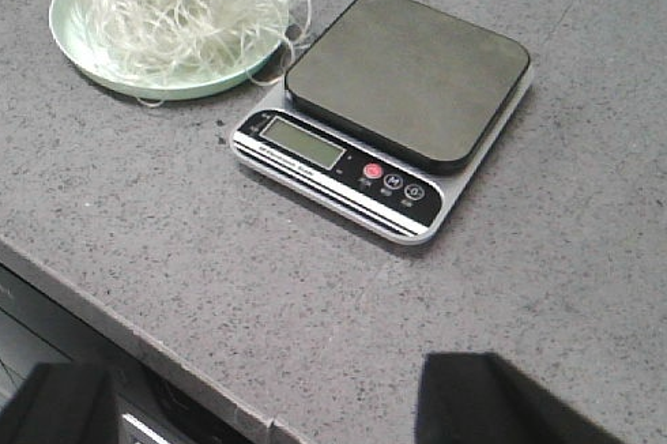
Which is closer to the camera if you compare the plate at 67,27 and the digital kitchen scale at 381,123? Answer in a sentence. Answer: Weighing the plate at 67,27 against the digital kitchen scale at 381,123 for camera distance, the nearer is the digital kitchen scale.
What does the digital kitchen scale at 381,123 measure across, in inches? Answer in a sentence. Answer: The breadth of the digital kitchen scale at 381,123 is about 5.5 in.
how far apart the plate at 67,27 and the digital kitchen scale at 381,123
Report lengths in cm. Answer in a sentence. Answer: The real-world distance between the plate at 67,27 and the digital kitchen scale at 381,123 is approximately 25.5 cm.
